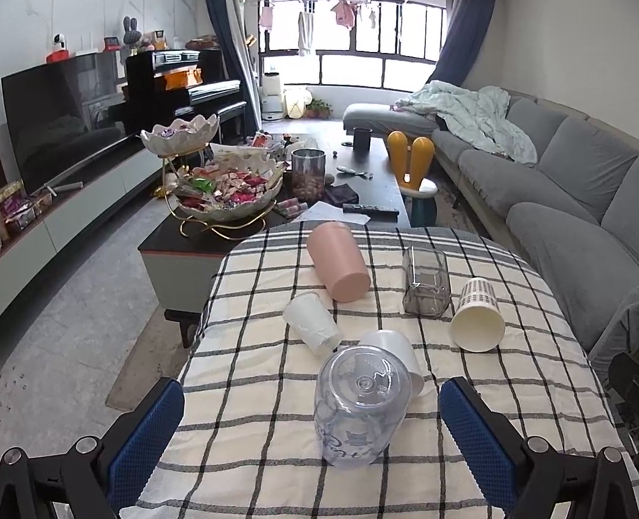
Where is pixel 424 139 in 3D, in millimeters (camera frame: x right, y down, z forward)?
(464, -541, 1257)

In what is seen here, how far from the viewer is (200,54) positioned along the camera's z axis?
2567mm

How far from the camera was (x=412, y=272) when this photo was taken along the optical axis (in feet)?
1.38

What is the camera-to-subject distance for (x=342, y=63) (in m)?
4.00

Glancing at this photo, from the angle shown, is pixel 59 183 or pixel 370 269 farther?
pixel 59 183

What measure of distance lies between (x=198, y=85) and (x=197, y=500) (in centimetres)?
266.2

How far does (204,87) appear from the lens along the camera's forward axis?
2140 mm

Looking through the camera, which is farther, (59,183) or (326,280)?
(59,183)

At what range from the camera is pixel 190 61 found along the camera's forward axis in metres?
2.37

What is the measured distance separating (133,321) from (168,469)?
0.99 m

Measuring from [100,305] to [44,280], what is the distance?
0.39m

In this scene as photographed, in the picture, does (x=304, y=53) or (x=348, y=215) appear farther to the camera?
(x=304, y=53)

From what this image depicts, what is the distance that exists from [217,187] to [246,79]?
2847mm

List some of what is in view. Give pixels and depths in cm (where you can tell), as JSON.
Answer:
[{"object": "checked paper cup", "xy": [478, 314], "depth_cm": 33.9}, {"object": "pink cup", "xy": [338, 261], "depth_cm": 41.4}, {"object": "white cup", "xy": [395, 348]}, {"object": "small translucent cup", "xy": [312, 322], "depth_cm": 34.6}, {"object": "clear container", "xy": [426, 280]}, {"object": "clear cup", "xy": [356, 411]}]

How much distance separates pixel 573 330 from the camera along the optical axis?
639 millimetres

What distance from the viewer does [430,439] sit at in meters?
0.26

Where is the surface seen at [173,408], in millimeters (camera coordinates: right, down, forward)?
(-48, 48, 85)

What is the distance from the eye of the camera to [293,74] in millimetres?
4146
